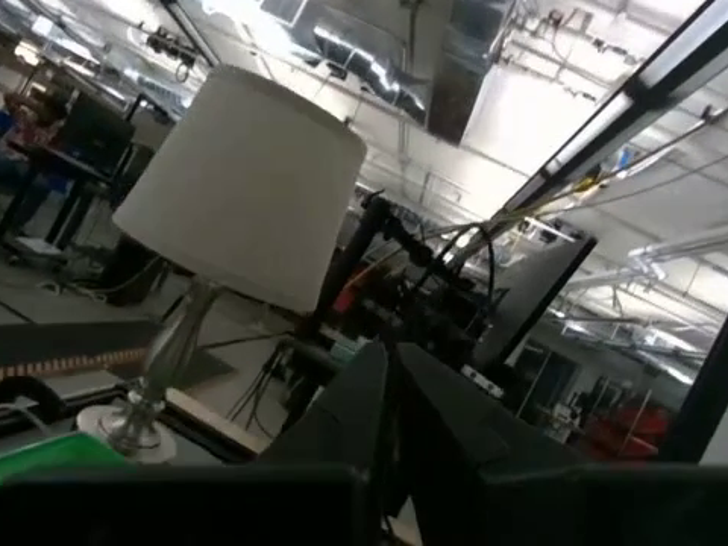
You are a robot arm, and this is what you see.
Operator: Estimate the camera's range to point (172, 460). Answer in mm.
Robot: 644 mm
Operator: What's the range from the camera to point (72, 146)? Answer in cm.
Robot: 426.6 cm
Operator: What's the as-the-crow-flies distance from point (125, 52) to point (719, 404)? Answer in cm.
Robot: 580.8 cm
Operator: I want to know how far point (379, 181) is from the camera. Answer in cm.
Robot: 524.7 cm
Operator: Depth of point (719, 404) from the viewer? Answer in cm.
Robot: 63.2 cm
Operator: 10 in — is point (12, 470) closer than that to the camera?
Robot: No
